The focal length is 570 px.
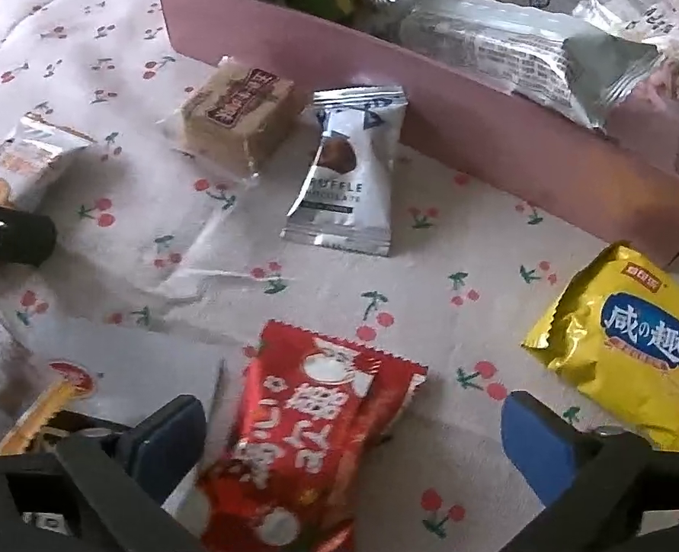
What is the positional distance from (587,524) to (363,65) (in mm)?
179

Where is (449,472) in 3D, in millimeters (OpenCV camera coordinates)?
(32, 57, 156)

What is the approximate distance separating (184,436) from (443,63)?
0.476ft

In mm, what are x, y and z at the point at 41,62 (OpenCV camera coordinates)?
(-154, -109, 250)

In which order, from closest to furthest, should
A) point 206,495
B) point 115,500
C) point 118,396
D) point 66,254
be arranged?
point 115,500
point 206,495
point 118,396
point 66,254

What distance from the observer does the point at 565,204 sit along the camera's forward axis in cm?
20.2

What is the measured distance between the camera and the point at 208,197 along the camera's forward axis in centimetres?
20.2

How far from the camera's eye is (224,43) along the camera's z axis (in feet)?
0.752

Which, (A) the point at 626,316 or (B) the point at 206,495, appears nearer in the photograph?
(B) the point at 206,495

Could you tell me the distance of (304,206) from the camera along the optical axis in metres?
0.199

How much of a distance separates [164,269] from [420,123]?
0.109 m

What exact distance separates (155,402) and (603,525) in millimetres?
134

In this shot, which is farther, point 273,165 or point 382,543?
point 273,165

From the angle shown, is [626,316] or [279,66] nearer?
[626,316]

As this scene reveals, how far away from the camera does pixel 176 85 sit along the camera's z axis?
0.238 metres

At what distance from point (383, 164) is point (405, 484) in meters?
0.109

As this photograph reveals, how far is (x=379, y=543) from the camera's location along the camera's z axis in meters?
0.144

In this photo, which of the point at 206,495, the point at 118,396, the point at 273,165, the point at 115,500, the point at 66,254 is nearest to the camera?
the point at 115,500

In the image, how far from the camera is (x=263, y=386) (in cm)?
14.9

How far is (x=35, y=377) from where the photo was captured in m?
0.156

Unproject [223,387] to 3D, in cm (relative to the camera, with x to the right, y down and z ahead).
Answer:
(-3.5, 3.4, 16.7)

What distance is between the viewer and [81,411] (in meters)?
0.157

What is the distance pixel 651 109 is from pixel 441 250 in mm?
92
